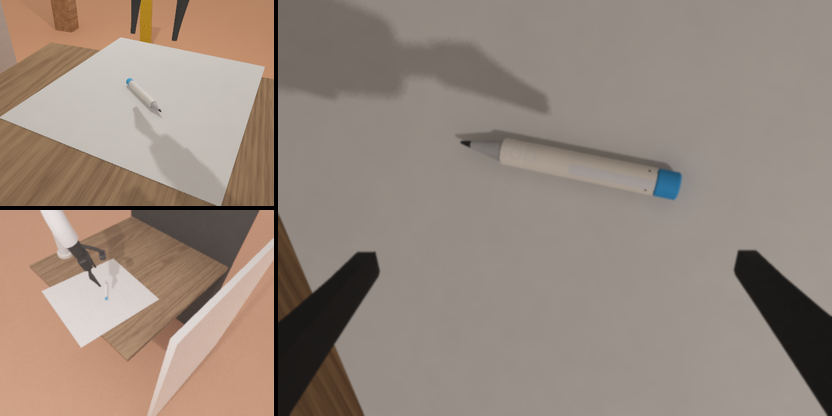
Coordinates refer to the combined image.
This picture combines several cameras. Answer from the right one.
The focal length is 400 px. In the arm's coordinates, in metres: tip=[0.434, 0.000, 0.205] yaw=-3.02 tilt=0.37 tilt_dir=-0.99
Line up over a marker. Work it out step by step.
Marker: at (582, 166)
Where the gripper would land: (590, 214)
Gap right in the picture ~ -0.003 m
Gap up in the picture ~ 0.029 m
Picture right, in the arm's axes = (cos(yaw), sin(yaw)) = (cos(-3.02), sin(-3.02)) = (-0.993, -0.121)
Picture up, in the arm's axes = (-sin(yaw), cos(yaw)) = (0.121, -0.993)
Move = gap right * picture right + gap up * picture up = -0.003 * (-0.993, -0.121) + 0.029 * (0.121, -0.993) = (0.006, -0.028) m
Goal = tip + move = (0.434, 0.000) + (0.006, -0.028) = (0.440, -0.028) m
Distance to move = sqrt(0.006**2 + (-0.028)**2) = 0.029 m
Already lined up (within 0.02 m)? 0.029 >= 0.02, so no
